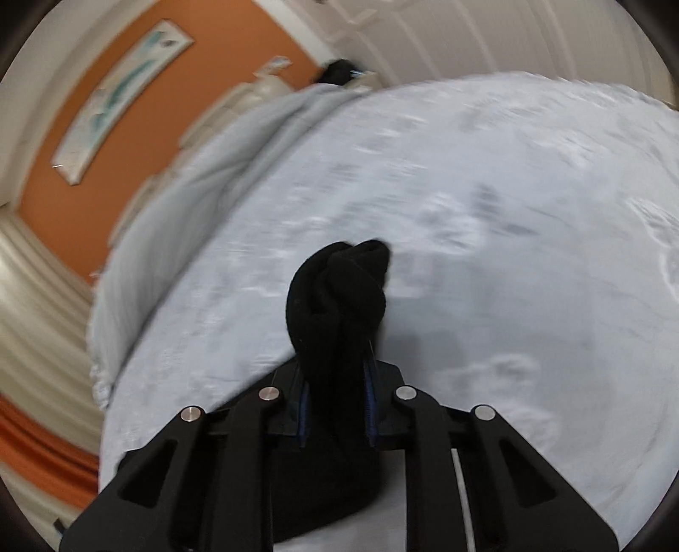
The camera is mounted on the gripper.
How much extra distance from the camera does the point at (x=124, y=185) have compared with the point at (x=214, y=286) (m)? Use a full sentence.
Relative to the camera, the point at (x=124, y=185) is deeper than the point at (x=214, y=286) by 0.840 m.

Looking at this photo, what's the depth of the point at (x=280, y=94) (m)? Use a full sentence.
The z-distance from the camera to the point at (x=280, y=94) is 1.266 m.

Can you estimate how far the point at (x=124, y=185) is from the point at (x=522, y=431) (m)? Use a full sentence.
The distance of the point at (x=522, y=431) from the point at (x=124, y=185) is about 2.153 m.

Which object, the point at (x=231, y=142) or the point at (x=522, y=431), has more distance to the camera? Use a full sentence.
Between the point at (x=231, y=142) and the point at (x=522, y=431), the one lying at greater depth is the point at (x=231, y=142).

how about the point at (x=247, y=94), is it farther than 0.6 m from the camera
yes

